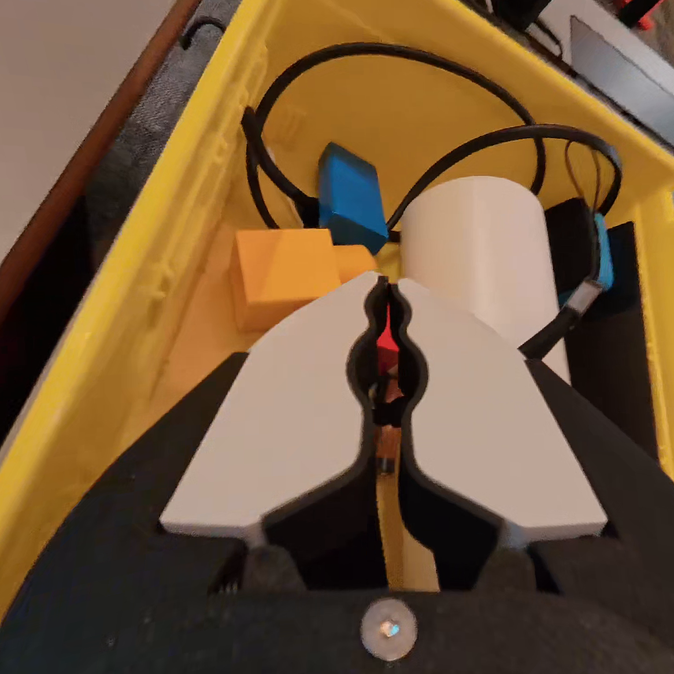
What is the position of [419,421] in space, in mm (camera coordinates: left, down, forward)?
(-15, 14, 80)

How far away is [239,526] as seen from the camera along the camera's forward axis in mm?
68

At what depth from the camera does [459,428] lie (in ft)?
0.253

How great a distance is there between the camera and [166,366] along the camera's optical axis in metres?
0.191

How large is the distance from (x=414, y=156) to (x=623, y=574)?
8.44 inches

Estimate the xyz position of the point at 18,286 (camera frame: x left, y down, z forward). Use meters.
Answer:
(0.111, -0.019, 0.182)

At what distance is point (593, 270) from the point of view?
0.210 meters

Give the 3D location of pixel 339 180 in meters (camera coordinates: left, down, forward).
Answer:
(-0.003, -0.075, 0.217)

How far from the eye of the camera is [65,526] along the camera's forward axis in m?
0.071

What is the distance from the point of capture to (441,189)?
8.21 inches

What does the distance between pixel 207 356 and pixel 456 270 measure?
10.9 centimetres

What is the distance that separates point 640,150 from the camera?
20.5 centimetres

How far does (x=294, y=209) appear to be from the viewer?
0.231 metres

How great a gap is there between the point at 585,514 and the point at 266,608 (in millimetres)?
43

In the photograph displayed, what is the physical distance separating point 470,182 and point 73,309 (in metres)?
0.170

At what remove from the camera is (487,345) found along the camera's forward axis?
0.094 meters
